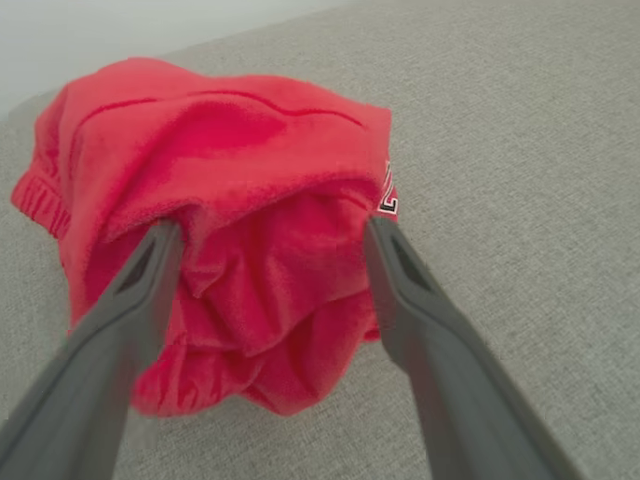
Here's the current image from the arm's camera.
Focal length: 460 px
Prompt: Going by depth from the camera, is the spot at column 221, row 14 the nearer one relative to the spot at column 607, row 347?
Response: no

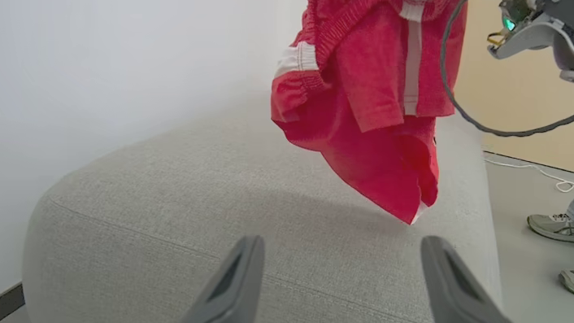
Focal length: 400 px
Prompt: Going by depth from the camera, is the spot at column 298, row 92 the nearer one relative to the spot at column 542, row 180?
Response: yes

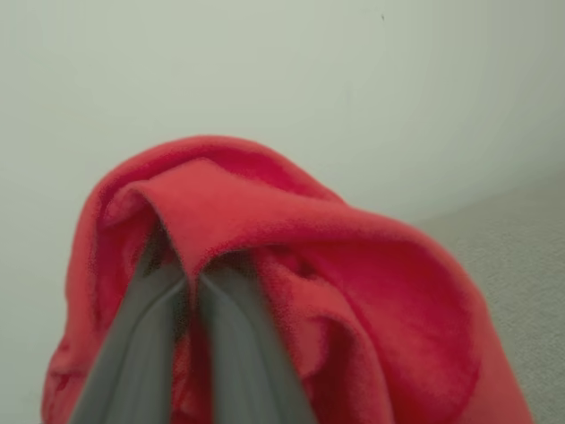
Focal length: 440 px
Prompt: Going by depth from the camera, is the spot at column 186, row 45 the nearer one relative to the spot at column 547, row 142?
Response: yes

